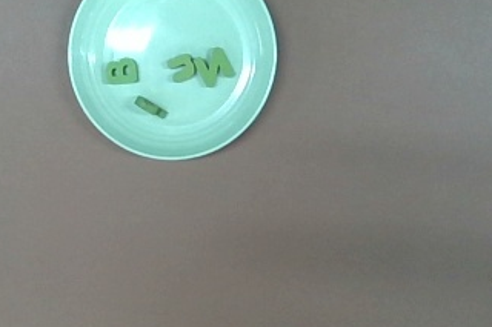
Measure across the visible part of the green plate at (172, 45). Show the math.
Actual size: about 19.8 cm
Edges: (69, 53), (275, 53)
Size in the image = 275 - 69 = 206 px
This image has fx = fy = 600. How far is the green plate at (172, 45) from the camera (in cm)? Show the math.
Distance from the camera = focal length * actual size / size in the image = 600 * 19.8 / 206 = 57.7 cm
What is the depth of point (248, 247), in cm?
62.3
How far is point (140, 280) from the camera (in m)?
0.636
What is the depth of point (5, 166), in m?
0.622
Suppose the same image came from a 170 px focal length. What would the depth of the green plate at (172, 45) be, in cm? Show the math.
Distance from the camera = focal length * actual size / size in the image = 170 * 19.8 / 206 = 16.3 cm
